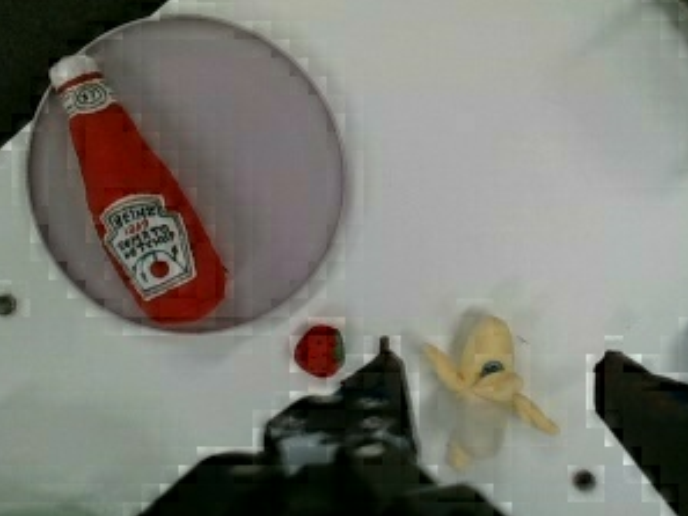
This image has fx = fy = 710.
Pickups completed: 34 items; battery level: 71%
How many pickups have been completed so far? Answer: So far, 34 items have been picked up.
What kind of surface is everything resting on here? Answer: A white tabletop
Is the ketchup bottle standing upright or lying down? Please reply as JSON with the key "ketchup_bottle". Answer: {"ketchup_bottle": "lying down"}
Find the distance between the banana at <482, 378> and the camera. [millimetres] Answer: About 565 millimetres.
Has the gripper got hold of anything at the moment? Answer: No, it's open and empty
